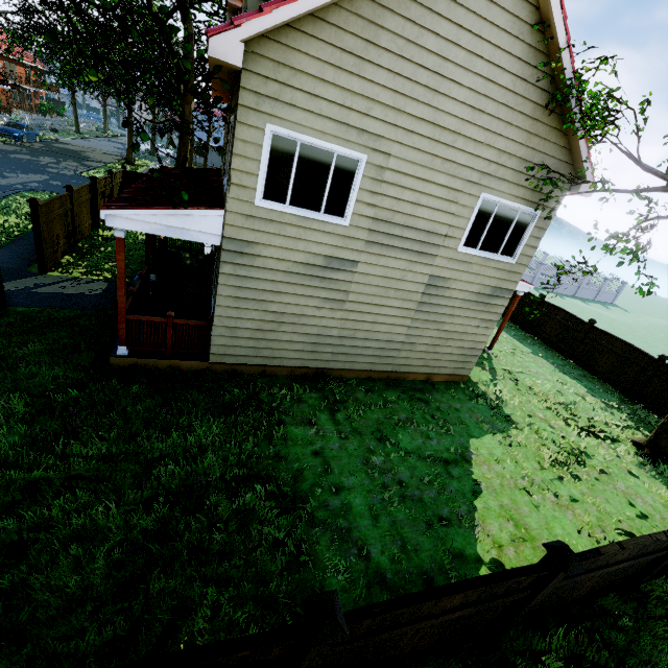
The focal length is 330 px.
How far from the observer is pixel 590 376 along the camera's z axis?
1455 cm

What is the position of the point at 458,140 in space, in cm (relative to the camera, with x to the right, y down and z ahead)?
(261, -406, 700)

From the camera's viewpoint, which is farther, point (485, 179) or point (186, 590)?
point (485, 179)

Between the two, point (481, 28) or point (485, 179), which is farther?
point (485, 179)

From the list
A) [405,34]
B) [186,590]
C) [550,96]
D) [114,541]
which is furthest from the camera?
[550,96]

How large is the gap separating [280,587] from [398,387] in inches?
239

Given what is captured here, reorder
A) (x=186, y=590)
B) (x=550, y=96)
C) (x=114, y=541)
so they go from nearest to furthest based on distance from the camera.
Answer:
(x=186, y=590) < (x=114, y=541) < (x=550, y=96)

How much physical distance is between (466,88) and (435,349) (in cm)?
624

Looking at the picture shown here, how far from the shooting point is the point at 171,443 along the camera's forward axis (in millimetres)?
5973

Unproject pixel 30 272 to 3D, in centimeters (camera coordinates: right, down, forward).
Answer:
(-932, -188, 1027)

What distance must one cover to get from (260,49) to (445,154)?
400 centimetres

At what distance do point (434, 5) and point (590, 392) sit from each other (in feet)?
44.3

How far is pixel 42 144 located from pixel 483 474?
44.7m

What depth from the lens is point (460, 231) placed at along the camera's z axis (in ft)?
26.6

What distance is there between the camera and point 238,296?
7.32m

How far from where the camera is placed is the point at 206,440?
6.27 m

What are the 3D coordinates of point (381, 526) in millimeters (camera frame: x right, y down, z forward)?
(805, 3263, 5660)

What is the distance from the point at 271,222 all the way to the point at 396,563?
640 cm

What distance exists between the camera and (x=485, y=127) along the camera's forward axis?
7.02 meters

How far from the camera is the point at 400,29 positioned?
5.75 meters

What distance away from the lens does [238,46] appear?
5051mm

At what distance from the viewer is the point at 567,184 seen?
8.32 metres
